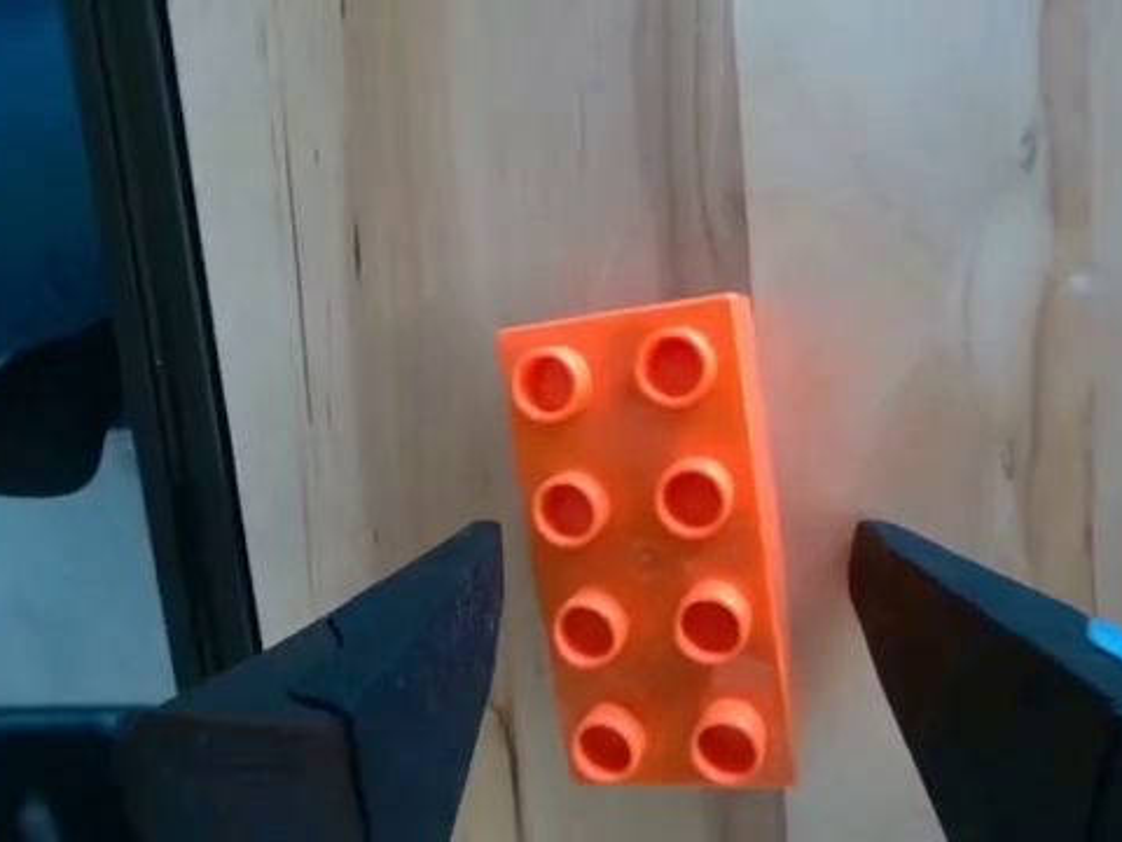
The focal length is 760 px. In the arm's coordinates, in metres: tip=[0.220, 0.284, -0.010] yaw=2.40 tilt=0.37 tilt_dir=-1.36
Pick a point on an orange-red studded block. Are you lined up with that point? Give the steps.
Orange-red studded block: at (634, 389)
Spot straight below the gripper: (695, 551)
Gap right in the image: about -0.004 m
Gap up in the image: about 0.025 m
Image right, in the arm's axes = (cos(yaw), sin(yaw)) = (cos(2.40), sin(2.40)) = (-0.737, 0.675)
Image up, in the arm's axes = (-sin(yaw), cos(yaw)) = (-0.675, -0.737)
Move = gap right * image right + gap up * image up = -0.004 * (-0.737, 0.675) + 0.025 * (-0.675, -0.737) = (-0.014, -0.021) m
New position = tip + move = (0.220, 0.284) + (-0.014, -0.021) = (0.206, 0.263) m
Length of the move = sqrt((-0.014)^2 + (-0.021)^2) = 0.025 m
Lined up (within 0.02 m)? 0.025 >= 0.02, so no
